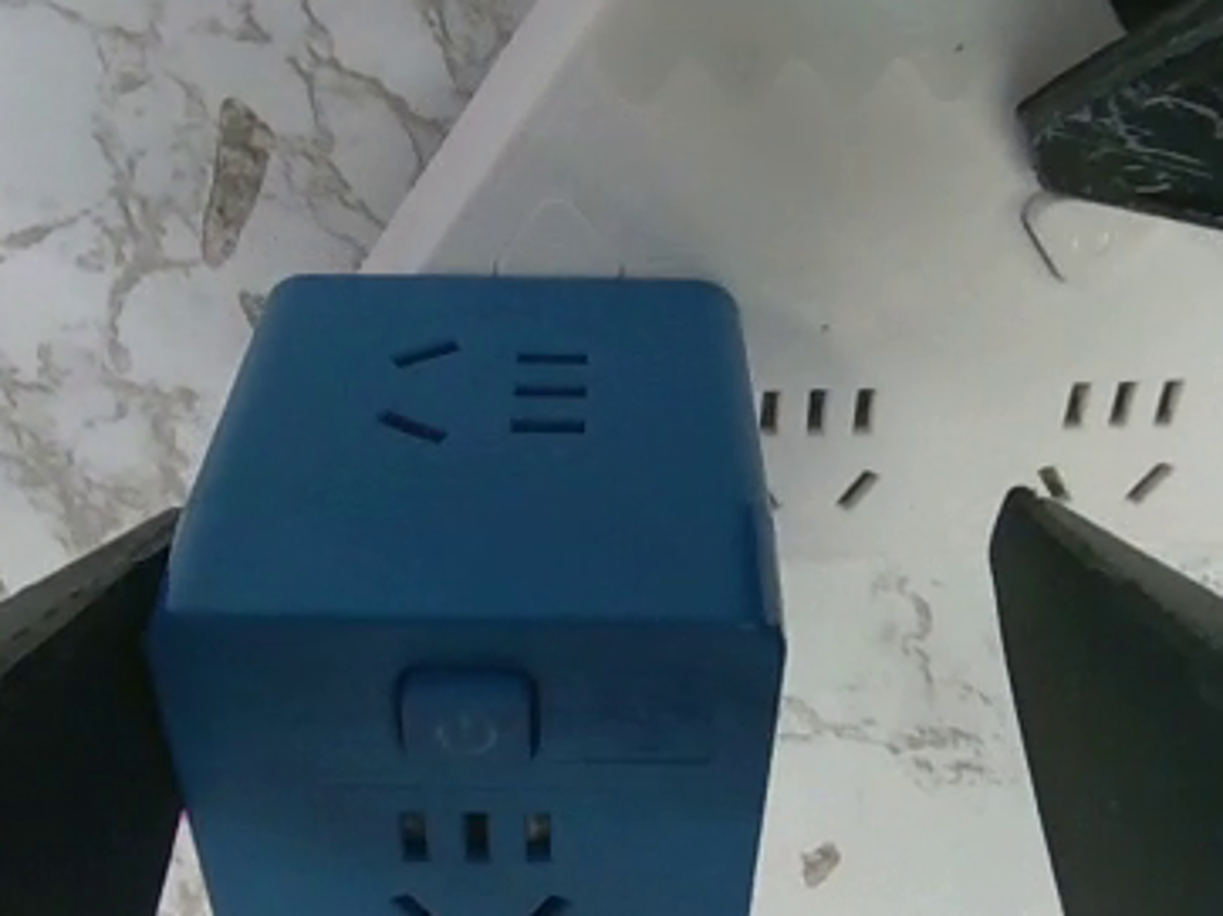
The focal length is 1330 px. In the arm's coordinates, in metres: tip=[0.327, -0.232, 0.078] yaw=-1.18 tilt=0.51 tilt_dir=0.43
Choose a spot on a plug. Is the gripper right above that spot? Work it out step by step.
Plug: at (464, 643)
Spot straight below the gripper: (609, 525)
Error right in the picture ≈ -0.012 m
Error up in the picture ≈ 0.006 m (measured parallel to the ground, though from here the point appears below the landing spot)
Picture right, in the arm's axes = (cos(yaw), sin(yaw)) = (cos(-1.18), sin(-1.18)) = (0.381, -0.925)
Picture up, in the arm's axes = (-sin(yaw), cos(yaw)) = (0.925, 0.381)
Move = error right * picture right + error up * picture up = -0.012 * (0.381, -0.925) + 0.006 * (0.925, 0.381) = (0.001, 0.013) m
New position = tip + move = (0.327, -0.232) + (0.001, 0.013) = (0.328, -0.219) m
Length of the move = sqrt(0.001^2 + 0.013^2) = 0.013 m
Lined up (within 0.02 m)? 0.013 < 0.02, so yes
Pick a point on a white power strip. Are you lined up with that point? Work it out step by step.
White power strip: at (775, 65)
Spot straight below the gripper: (609, 525)
Error right in the picture ≈ 0.019 m
Error up in the picture ≈ 0.048 m
Picture right, in the arm's axes = (cos(yaw), sin(yaw)) = (cos(-1.18), sin(-1.18)) = (0.381, -0.925)
Picture up, in the arm's axes = (-sin(yaw), cos(yaw)) = (0.925, 0.381)
Move = error right * picture right + error up * picture up = 0.019 * (0.381, -0.925) + 0.048 * (0.925, 0.381) = (0.052, 0.001) m
New position = tip + move = (0.327, -0.232) + (0.052, 0.001) = (0.379, -0.231) m
Length of the move = sqrt(0.052^2 + 0.001^2) = 0.052 m
Lined up (within 0.02 m)? 0.052 >= 0.02, so no
